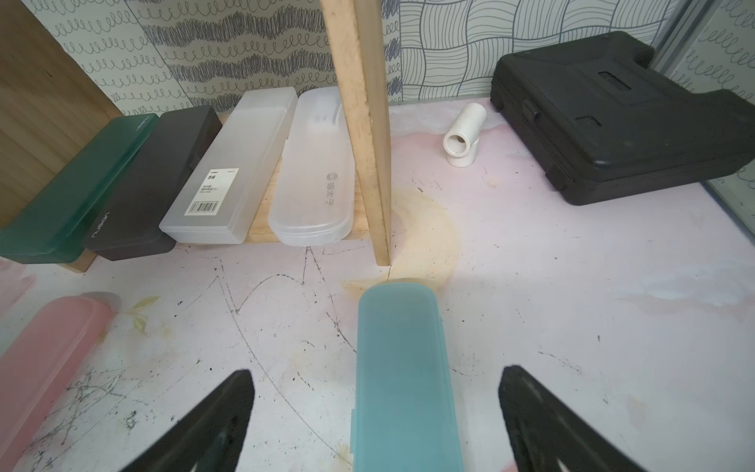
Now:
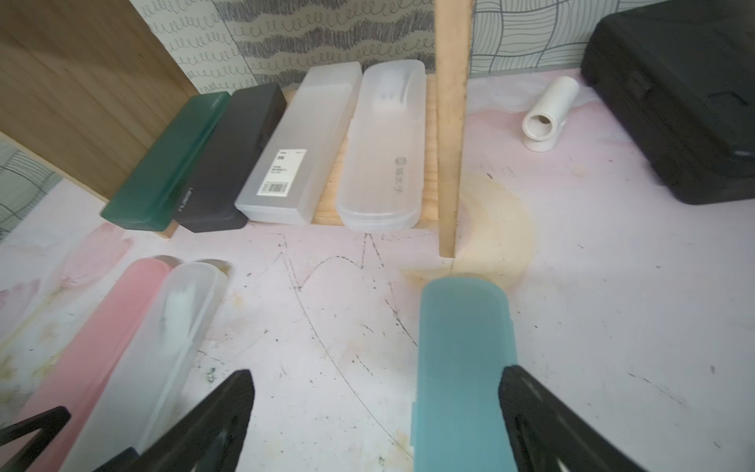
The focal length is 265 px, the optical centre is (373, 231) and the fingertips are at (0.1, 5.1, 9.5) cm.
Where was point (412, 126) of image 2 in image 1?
[343, 144]
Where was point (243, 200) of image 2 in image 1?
[168, 221]
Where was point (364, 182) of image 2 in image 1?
[297, 197]
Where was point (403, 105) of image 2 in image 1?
[335, 126]
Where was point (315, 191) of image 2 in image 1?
[247, 209]
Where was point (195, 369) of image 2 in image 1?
[111, 417]
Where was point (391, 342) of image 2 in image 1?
[332, 354]
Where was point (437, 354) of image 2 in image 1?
[375, 357]
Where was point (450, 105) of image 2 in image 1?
[357, 122]
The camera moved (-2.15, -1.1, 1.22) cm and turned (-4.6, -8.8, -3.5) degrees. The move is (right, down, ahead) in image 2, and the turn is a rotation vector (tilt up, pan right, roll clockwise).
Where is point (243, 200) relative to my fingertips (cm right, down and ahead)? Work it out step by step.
Same point in image 1: (168, 221)
Lens distortion: small
Corrected for the turn = (168, 221) rotated by (4.6, 8.8, 3.5) degrees = (227, 191)
Disparity in x = 227 - 243 = -16 px
Pixels from centre = 227 - 373 = -146 px
Depth = (focal length * move right - pixels from centre * move ahead) / disparity = (265 * (-2.15) - (-146) * 1.22) / (-16) = (-569.75 - (-178.12)) / (-16) = -391.63 / (-16) = 24.5 cm
Right of the camera: about -12.1 cm
Down from the camera: about -2.7 cm
Offset = (right, down, depth) - fingertips = (-12.1, -2.7, 24.5) - (0.1, 5.1, 9.5) = (-12.2, -7.8, 15.0) cm
If I closed now, would that point be between the fingertips? no
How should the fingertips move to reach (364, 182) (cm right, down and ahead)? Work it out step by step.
Same point in image 1: (297, 197)
Lens distortion: small
Corrected for the turn = (297, 197) rotated by (4.6, 8.8, 3.5) degrees = (342, 173)
Disparity in x = 342 - 364 = -22 px
Pixels from centre = 342 - 373 = -31 px
Depth = (focal length * move right - pixels from centre * move ahead) / disparity = (265 * (-2.15) - (-31) * 1.22) / (-22) = (-569.75 - (-37.82)) / (-22) = -531.93 / (-22) = 24.2 cm
Right of the camera: about -0.9 cm
Down from the camera: about -4.1 cm
Offset = (right, down, depth) - fingertips = (-0.9, -4.1, 24.2) - (0.1, 5.1, 9.5) = (-1.0, -9.2, 14.7) cm
If I closed now, would that point be between the fingertips? no
